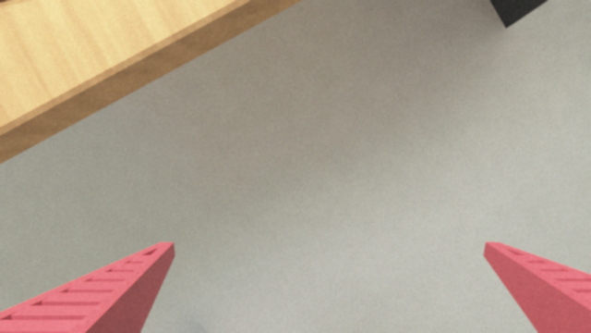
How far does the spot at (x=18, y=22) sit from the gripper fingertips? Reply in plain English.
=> 15.0cm from the fingertips.
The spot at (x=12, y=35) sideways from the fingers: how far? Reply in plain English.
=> 12.3cm left, roughly.
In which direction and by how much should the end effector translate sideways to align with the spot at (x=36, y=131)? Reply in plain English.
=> 12.3cm left to line up with the spot at (x=36, y=131).
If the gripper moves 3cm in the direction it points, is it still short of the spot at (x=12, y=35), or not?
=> Yes.
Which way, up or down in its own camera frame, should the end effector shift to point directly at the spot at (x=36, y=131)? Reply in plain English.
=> Go up.
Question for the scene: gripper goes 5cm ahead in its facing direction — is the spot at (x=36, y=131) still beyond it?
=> Yes.
